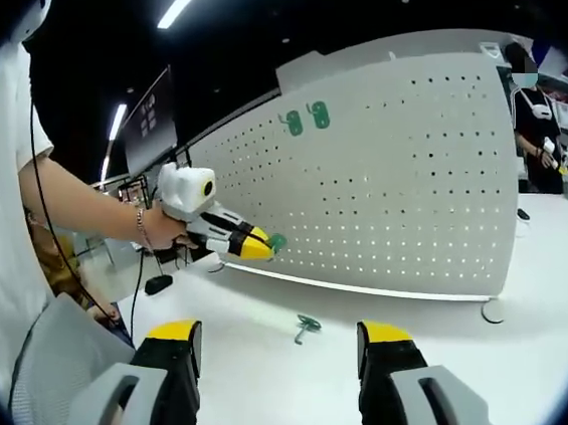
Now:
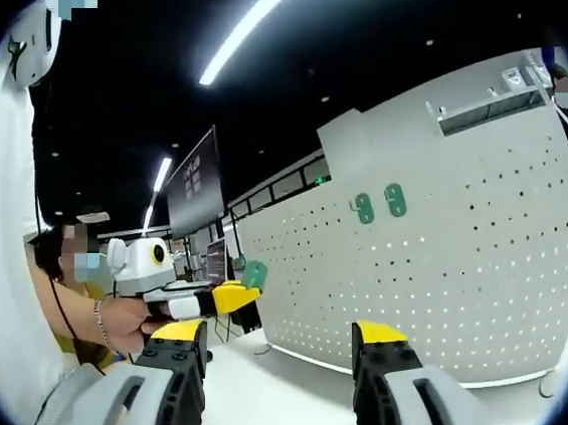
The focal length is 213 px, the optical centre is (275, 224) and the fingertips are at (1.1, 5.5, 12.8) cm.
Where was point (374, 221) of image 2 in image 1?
[302, 133]
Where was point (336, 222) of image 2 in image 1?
[270, 137]
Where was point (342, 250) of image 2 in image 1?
[275, 161]
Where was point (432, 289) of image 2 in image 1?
[373, 208]
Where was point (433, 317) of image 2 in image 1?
[376, 235]
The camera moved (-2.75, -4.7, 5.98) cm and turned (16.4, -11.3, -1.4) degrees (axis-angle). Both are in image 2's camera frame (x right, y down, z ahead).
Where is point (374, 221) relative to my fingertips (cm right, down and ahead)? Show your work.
Match in image 1: (302, 133)
Lens distortion: too large to triangulate
Depth by eye ~ 28.4 cm
Right of the camera ~ 14.2 cm
Down from the camera ~ -0.4 cm
From the fingertips = (right, down, depth) - fingertips = (14.2, -0.4, 28.4) - (1.1, 5.5, 12.8) = (13.1, -5.9, 15.6) cm
Between the fingers? no
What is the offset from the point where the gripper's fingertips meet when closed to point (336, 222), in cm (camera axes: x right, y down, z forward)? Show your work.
Match in image 1: (270, 137)
Lens distortion: too large to triangulate
Depth by eye ~ 33.7 cm
Right of the camera = (x - centre x) * depth / focal length = (336 - 275) * 33.7 / 213 = 9.7 cm
Down from the camera = (y - centre y) * depth / focal length = (222 - 224) * 33.7 / 213 = -0.3 cm
From the fingertips = (right, down, depth) - fingertips = (9.7, -0.3, 33.7) - (1.1, 5.5, 12.8) = (8.6, -5.8, 20.9) cm
Between the fingers? no
